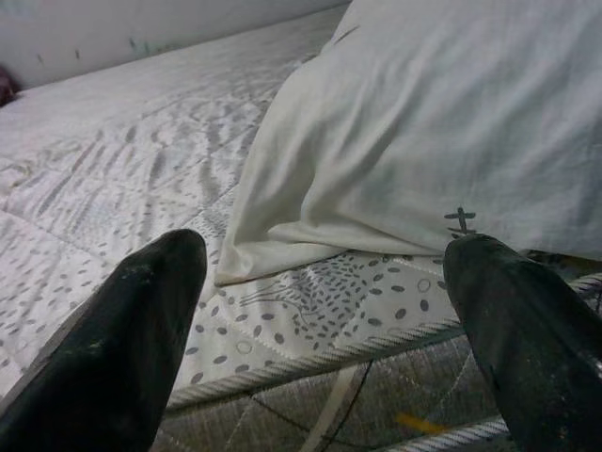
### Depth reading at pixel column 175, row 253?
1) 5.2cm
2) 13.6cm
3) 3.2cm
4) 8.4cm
4) 8.4cm

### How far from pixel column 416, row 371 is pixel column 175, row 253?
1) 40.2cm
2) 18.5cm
2) 18.5cm

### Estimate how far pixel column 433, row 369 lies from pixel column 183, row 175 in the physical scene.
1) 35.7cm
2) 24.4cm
1) 35.7cm

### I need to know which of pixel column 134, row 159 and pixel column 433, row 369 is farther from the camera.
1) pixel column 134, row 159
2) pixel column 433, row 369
1) pixel column 134, row 159

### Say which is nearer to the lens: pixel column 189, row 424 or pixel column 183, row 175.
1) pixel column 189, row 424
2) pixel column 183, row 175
1) pixel column 189, row 424

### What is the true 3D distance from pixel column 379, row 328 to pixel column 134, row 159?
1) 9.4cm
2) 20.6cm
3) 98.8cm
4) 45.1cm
4) 45.1cm

